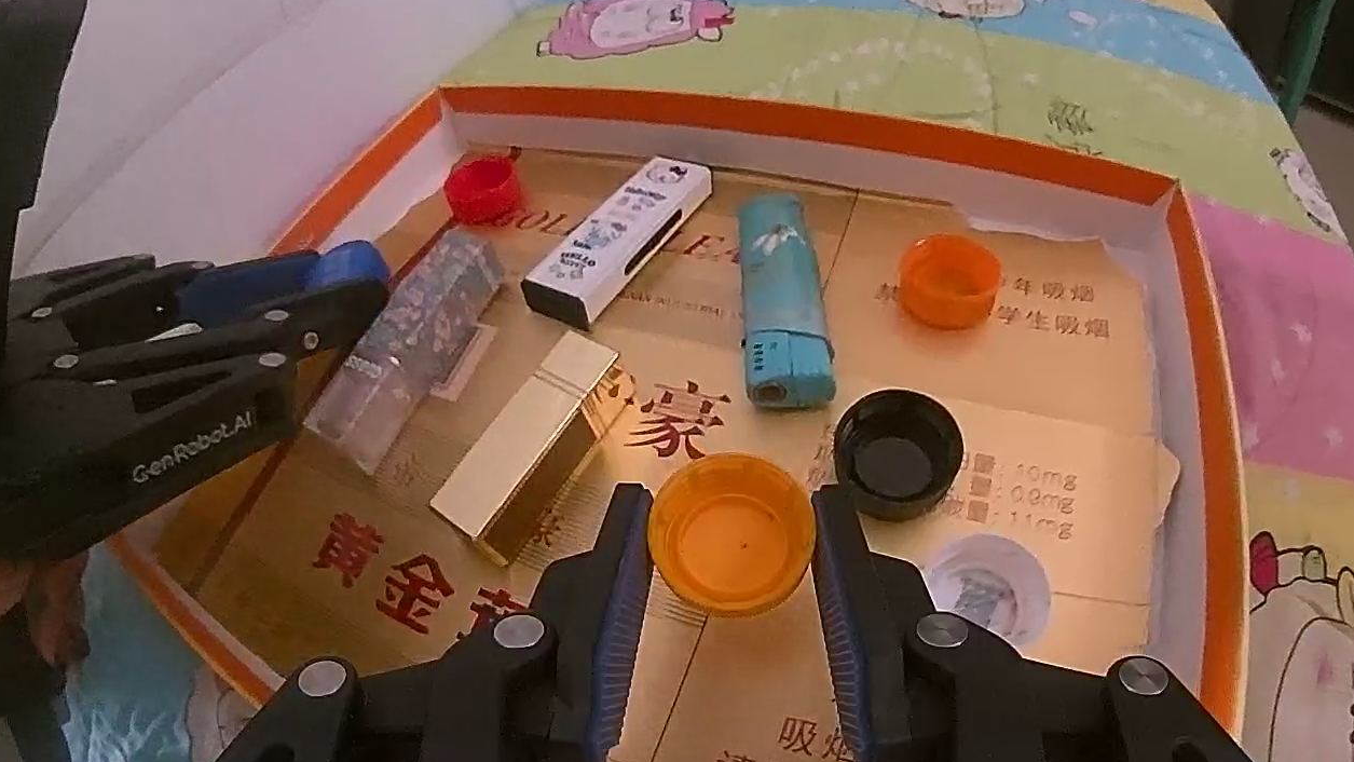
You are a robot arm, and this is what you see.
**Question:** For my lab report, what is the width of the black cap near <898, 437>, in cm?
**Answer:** 3.1

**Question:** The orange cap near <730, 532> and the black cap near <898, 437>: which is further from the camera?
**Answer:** black cap

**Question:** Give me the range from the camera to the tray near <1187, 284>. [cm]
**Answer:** 16.5

